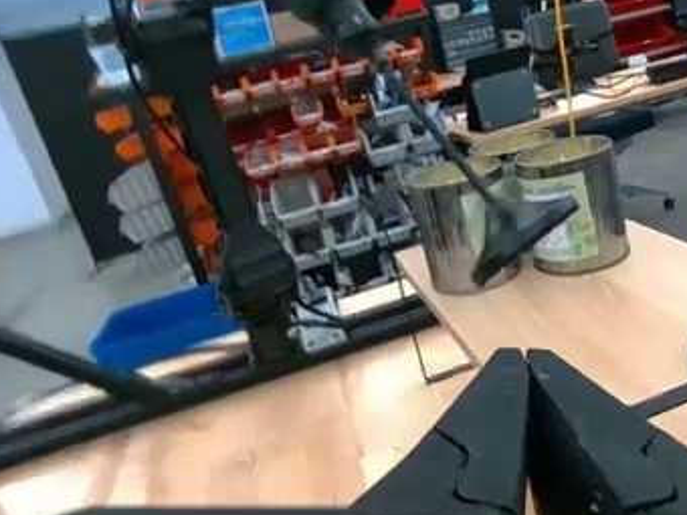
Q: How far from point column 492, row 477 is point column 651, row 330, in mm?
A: Roughly 356 millimetres
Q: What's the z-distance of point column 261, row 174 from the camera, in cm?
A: Roughly 249.8 centimetres
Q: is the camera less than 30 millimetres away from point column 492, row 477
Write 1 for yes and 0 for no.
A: 0
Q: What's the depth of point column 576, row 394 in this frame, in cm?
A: Roughly 8.1 centimetres
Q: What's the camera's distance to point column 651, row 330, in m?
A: Roughly 0.371 metres
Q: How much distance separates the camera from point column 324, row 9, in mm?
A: Roughly 370 millimetres
